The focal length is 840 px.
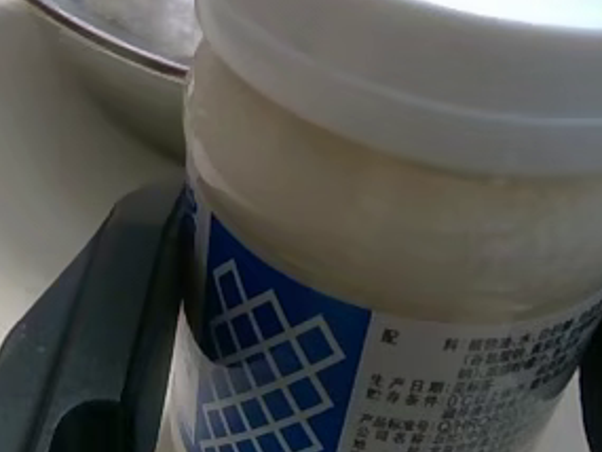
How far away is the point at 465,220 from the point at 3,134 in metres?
0.17

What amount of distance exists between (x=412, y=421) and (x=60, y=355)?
0.04 metres

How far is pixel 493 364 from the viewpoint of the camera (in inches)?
3.28

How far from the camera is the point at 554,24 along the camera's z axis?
6.0 centimetres

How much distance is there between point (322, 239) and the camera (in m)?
0.07

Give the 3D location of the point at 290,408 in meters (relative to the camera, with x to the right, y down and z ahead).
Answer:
(-0.001, 0.020, 0.092)

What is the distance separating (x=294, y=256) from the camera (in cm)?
7.7

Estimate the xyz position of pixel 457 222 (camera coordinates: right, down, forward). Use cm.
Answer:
(1.3, 0.0, 7.1)

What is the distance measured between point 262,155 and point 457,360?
28 millimetres

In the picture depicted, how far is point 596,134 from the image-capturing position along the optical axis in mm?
66

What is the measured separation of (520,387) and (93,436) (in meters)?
0.04

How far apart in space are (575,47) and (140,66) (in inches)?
5.04

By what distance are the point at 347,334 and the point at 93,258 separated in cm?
2.7

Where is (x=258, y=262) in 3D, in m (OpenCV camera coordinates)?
(-0.004, 0.003, 0.080)

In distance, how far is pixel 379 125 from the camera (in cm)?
6.7

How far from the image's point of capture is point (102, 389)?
71mm

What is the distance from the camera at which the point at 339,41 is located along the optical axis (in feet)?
0.21

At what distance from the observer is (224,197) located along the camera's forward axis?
0.08 metres
